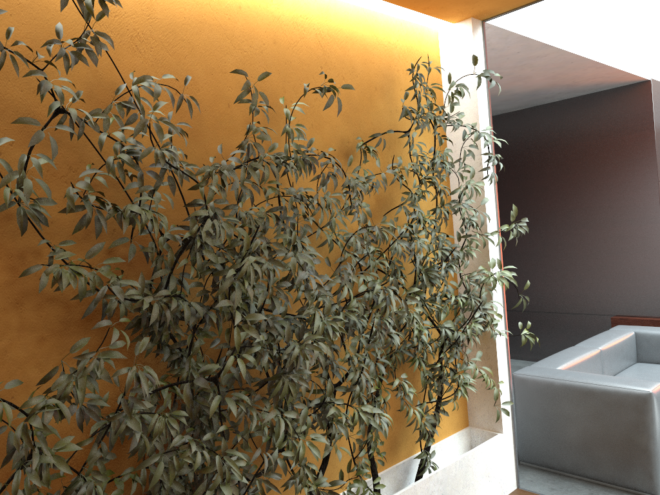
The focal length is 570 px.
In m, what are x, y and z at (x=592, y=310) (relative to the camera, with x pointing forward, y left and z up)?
(6.29, -2.89, -0.70)

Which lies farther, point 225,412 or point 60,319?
point 225,412

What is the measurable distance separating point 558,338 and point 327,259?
4.78 m

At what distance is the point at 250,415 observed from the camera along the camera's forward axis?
81.9 inches

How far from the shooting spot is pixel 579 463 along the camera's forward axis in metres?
3.71

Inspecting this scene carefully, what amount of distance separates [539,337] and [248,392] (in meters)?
5.32

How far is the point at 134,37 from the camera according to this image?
2.29 meters

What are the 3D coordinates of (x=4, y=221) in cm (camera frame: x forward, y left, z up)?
(195, 111, 9)

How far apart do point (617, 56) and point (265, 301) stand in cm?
447

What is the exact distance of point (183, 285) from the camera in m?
2.11

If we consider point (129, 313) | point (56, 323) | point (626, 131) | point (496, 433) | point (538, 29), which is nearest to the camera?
point (56, 323)

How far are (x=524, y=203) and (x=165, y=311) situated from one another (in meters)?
5.65

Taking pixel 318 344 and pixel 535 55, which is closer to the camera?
pixel 318 344

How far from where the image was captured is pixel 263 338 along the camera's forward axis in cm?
204

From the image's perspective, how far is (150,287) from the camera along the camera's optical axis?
210cm

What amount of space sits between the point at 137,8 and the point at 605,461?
3.63m

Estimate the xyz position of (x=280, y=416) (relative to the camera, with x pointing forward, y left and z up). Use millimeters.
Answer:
(2307, 202, -680)

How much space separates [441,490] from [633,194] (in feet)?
13.7

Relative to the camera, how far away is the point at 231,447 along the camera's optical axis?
2528 mm

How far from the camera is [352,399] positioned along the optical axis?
262 centimetres

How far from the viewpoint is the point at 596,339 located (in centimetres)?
480

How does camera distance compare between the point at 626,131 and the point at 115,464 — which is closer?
the point at 115,464

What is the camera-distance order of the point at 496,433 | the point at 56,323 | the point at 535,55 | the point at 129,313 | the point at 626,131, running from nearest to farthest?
the point at 56,323 < the point at 129,313 < the point at 496,433 < the point at 535,55 < the point at 626,131
